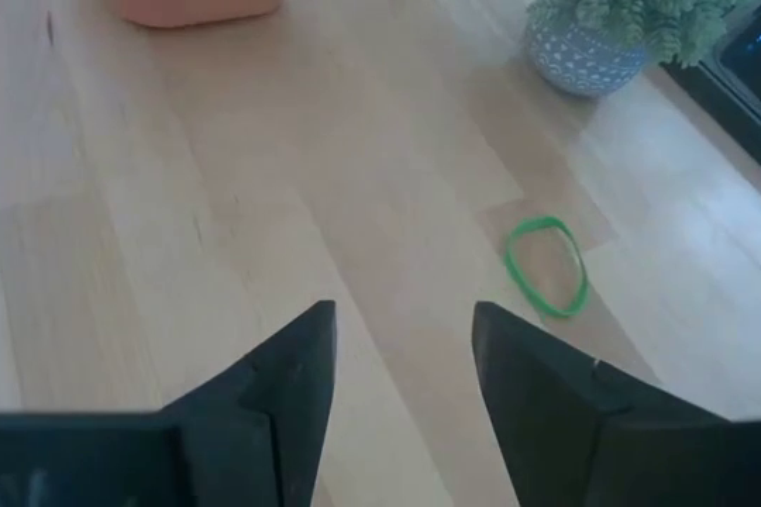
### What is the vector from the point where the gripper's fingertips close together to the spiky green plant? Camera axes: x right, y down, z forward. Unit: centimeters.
(18.0, -15.8, 17.0)

